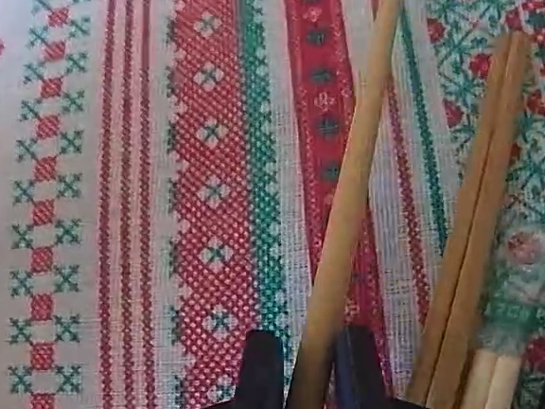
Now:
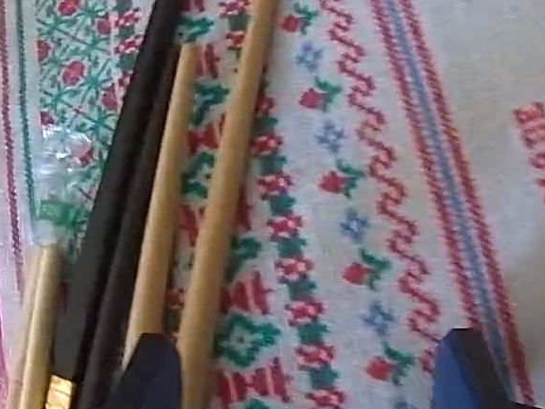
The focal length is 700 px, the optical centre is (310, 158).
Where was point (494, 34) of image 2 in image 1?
out of view
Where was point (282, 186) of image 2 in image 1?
out of view
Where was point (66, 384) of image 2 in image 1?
out of view
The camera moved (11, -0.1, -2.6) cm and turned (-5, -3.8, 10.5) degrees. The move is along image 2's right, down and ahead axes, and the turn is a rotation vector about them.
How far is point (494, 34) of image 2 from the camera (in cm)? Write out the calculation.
Same point in image 1: out of view, so can't triangulate
Depth by eye ≈ 14.0 cm
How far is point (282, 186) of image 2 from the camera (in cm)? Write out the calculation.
Same point in image 1: out of view, so can't triangulate
Depth by eye ≈ 14.4 cm
